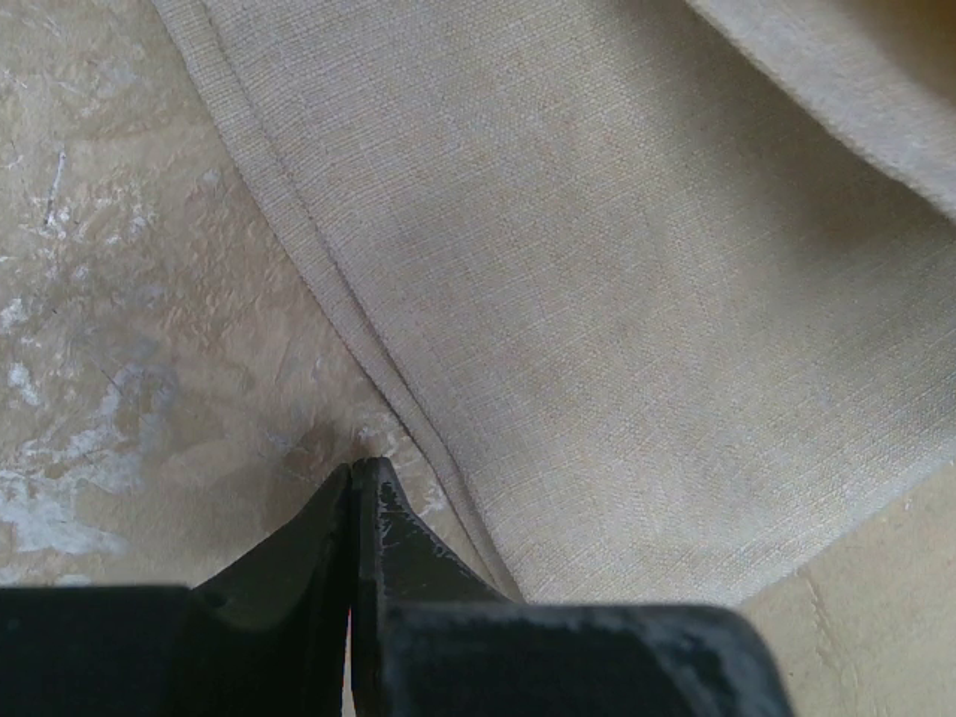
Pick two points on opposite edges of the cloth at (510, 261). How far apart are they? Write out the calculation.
Real size ≈ 12.1 cm
Edges: (358, 359), (779, 90)
Size in pixels = √((779 - 358)² + (359 - 90)²) = 500 px
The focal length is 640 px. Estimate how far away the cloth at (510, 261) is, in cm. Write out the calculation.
Distance from the camera = focal length × real size / size in pixels = 640 × 12.1 / 500 = 15.5 cm
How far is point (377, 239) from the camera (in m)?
0.139
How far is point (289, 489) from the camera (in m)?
0.148
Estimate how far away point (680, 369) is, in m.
0.164
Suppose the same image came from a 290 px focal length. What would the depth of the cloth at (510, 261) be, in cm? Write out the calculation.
Distance from the camera = focal length × real size / size in pixels = 290 × 12.1 / 500 = 7.0 cm
